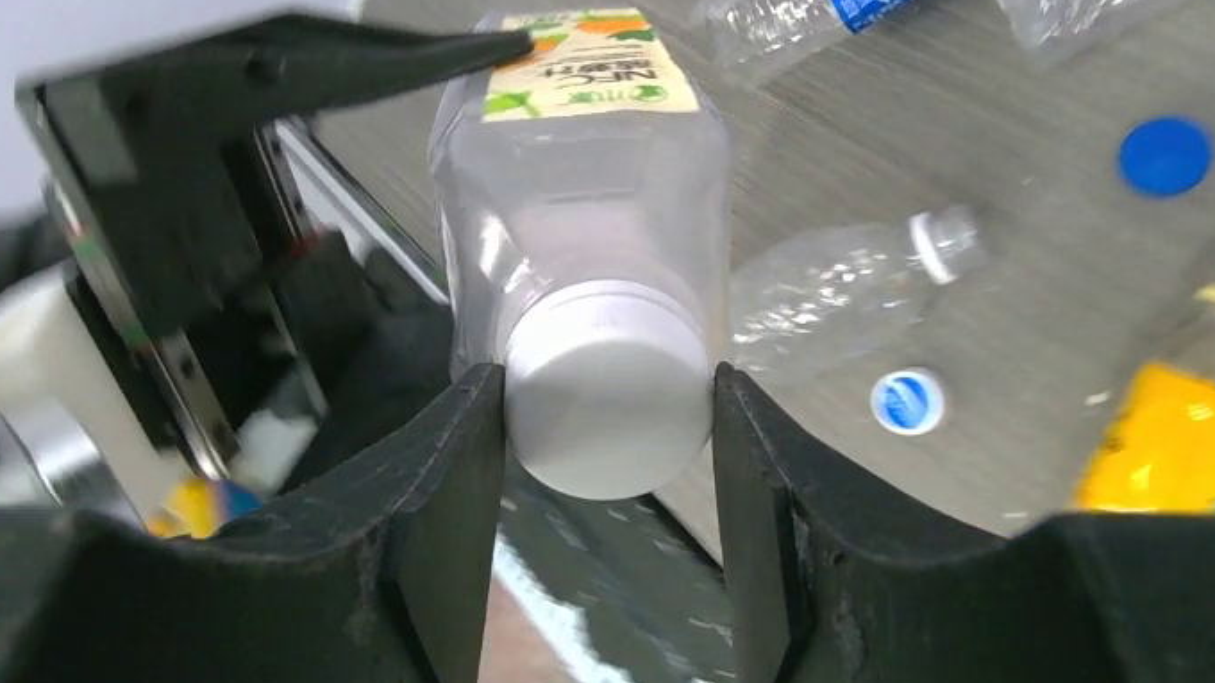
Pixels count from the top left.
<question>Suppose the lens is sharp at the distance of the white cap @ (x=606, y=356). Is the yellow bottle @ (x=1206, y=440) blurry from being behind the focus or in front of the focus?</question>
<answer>Behind the focus.</answer>
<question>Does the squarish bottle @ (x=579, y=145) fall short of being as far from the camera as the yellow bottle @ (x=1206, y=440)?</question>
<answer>Yes.</answer>
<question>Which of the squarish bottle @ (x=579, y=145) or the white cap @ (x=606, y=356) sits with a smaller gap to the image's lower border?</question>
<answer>The white cap.</answer>
